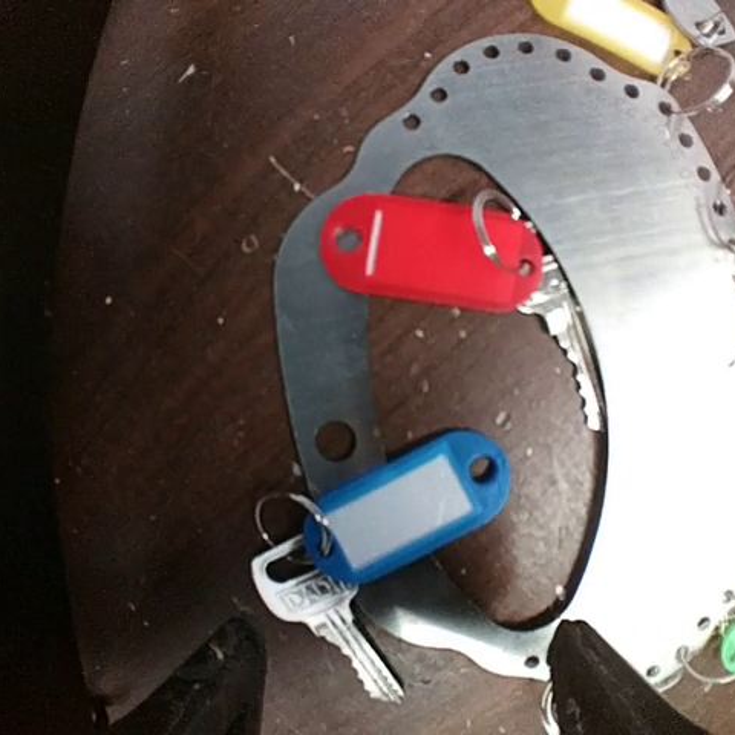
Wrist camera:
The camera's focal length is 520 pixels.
If this photo were printed mirror-reversed across a two-page spread, which page would the yellow tag seen at column 630, row 29 be on, left or right?
left

If an object sitting exactly at the photo's centre swapped places with the yellow tag seen at column 630, row 29, which way would that object move, right or left?
right

